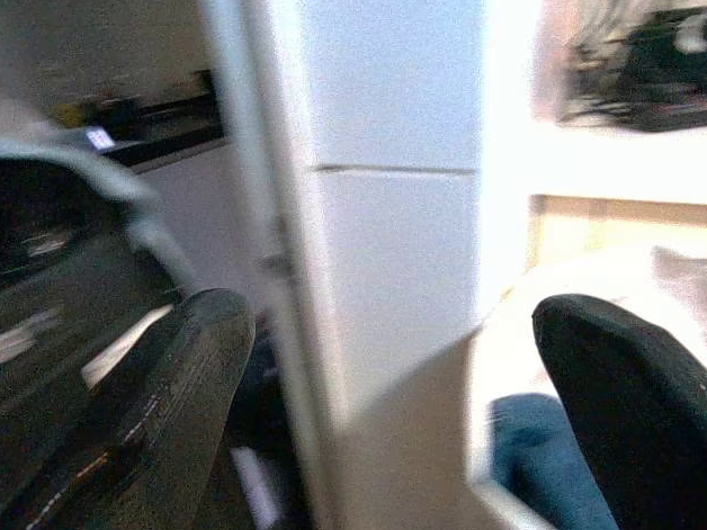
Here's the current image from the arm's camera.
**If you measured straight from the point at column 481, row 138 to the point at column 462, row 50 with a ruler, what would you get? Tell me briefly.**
Around 5.2 centimeters.

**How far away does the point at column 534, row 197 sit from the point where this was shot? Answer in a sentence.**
The point at column 534, row 197 sits about 46.6 centimeters away.

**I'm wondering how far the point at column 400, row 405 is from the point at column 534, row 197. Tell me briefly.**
Estimated: 24.9 centimeters.

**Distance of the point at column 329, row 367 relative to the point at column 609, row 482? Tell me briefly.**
Roughly 34.5 centimeters in a straight line.

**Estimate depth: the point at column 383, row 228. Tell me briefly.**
Approximately 33.1 centimeters.

